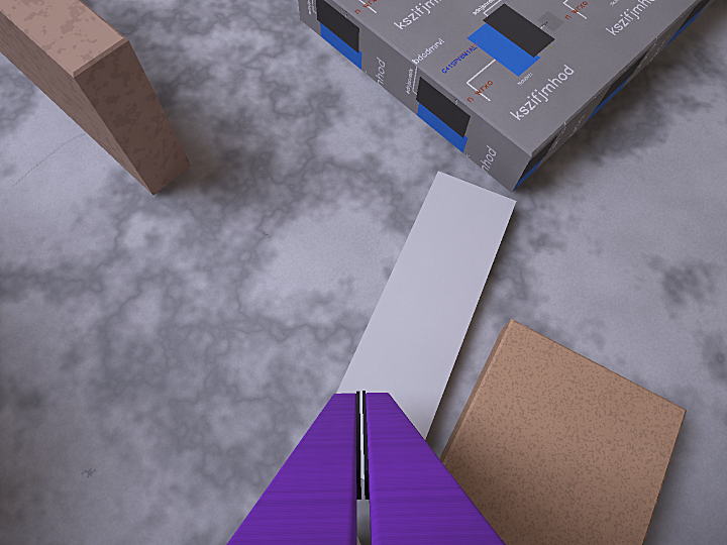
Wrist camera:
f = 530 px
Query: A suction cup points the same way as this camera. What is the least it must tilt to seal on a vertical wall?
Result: 68 degrees.
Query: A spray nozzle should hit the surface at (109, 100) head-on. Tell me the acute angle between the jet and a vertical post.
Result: 90 degrees.
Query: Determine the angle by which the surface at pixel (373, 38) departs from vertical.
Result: 1 degree.
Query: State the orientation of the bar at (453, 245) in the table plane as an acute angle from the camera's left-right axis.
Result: 66 degrees.
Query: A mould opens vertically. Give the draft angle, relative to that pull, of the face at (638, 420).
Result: 90 degrees.
